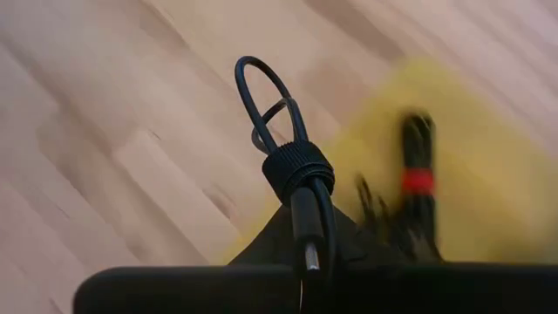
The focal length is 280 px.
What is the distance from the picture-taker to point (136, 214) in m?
0.283

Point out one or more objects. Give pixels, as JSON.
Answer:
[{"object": "coiled USB cable", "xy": [296, 166]}]

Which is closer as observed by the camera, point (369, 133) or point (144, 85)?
point (369, 133)

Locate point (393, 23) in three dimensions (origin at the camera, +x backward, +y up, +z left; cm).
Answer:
(-27.3, 13.2, -11.3)

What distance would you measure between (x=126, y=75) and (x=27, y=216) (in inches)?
7.06

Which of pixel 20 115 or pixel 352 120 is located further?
pixel 20 115

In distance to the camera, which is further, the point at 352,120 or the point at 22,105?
the point at 22,105

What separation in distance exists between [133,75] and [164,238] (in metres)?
0.169

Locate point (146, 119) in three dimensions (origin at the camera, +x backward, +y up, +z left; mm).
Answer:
(-287, 41, 132)

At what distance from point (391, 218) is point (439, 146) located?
0.262 ft

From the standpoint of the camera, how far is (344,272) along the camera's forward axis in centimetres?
6.1

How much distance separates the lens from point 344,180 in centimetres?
26.7

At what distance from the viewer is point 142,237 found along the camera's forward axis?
0.922ft

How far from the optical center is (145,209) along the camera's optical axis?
28.2 centimetres

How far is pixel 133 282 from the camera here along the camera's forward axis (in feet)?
0.115

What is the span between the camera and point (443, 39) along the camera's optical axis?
10.54 inches

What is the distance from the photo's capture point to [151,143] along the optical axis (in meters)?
0.285

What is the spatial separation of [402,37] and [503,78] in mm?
100
